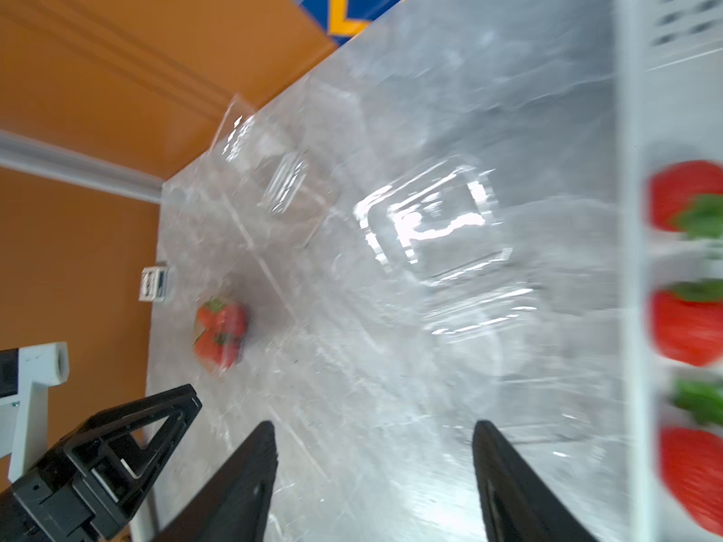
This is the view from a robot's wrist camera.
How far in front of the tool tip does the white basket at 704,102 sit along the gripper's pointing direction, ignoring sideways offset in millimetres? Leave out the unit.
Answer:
141
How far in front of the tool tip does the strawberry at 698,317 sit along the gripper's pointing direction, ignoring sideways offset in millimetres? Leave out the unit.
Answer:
63
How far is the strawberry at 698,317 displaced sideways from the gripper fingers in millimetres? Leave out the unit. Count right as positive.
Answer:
160
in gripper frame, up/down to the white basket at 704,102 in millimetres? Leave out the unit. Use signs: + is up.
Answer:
87
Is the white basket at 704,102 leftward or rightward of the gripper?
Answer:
right
